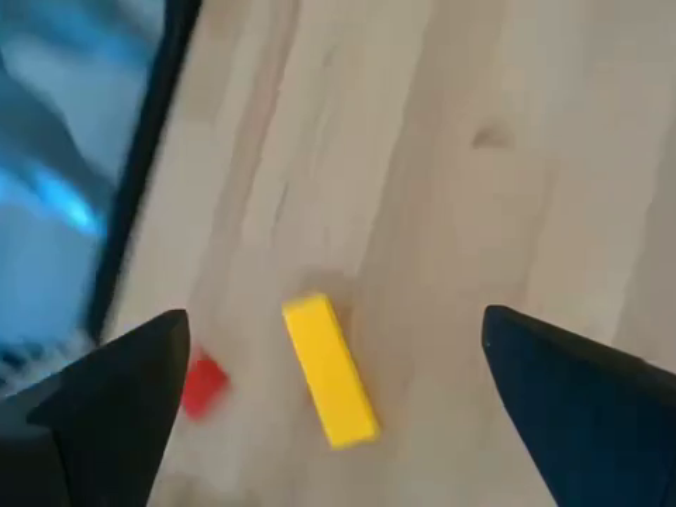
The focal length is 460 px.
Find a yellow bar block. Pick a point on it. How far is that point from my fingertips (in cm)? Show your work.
Where the fingertips would meet: pixel (340, 327), depth ≈ 10.9 cm
Yellow bar block: pixel (328, 369), depth ≈ 27.2 cm
Ahead = object depth - fingertip depth = 27.2 - 10.9 = 16.3 cm
Right of the fingertips ≈ 0.9 cm
Down from the fingertips ≈ 5.3 cm
Total distance = sqrt(ahead^2 + right^2 + down^2) = sqrt(16.3^2 + 0.9^2 + 5.3^2) = 17.2 cm
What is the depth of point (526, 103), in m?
0.267
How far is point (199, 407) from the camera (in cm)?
31.0
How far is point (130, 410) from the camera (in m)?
0.076
